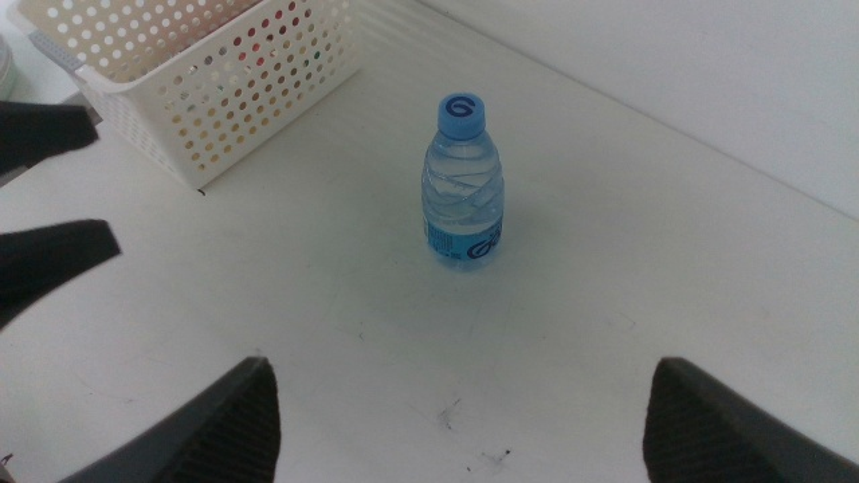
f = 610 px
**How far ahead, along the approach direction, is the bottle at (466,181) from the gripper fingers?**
0.328 m.

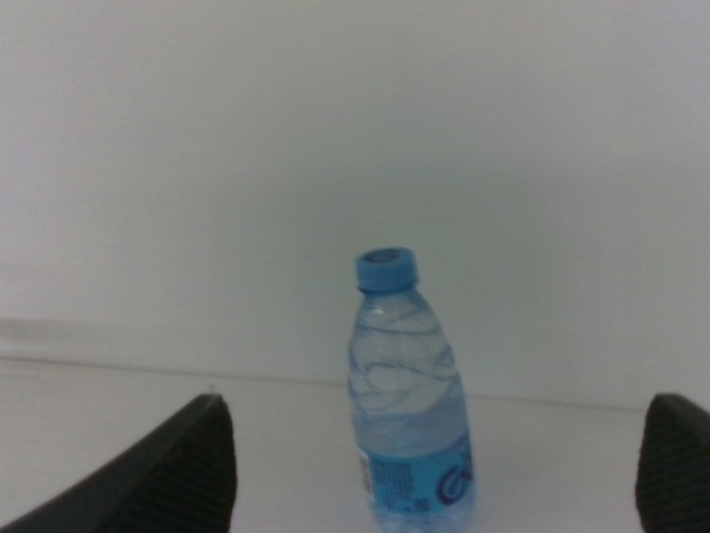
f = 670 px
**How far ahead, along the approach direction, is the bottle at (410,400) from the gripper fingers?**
0.209 m.

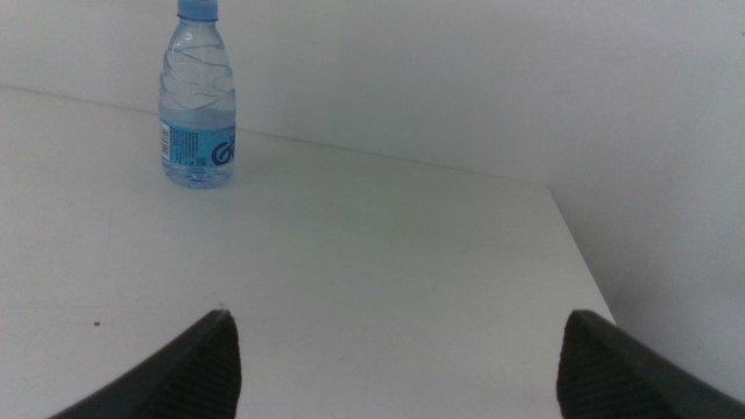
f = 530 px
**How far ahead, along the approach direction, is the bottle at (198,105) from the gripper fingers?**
0.365 m.

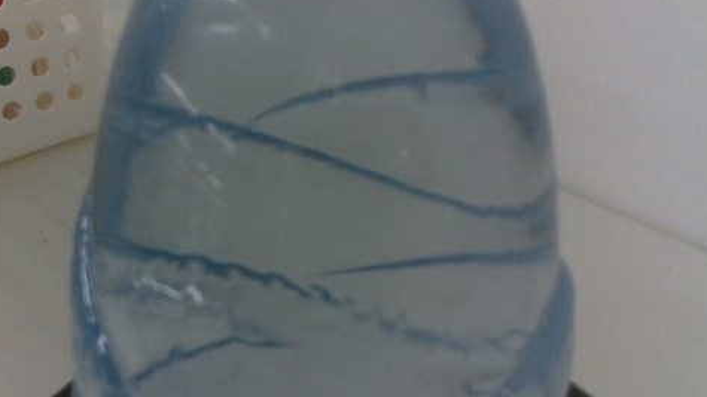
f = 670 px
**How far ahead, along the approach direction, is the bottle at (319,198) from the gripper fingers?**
0.186 m.

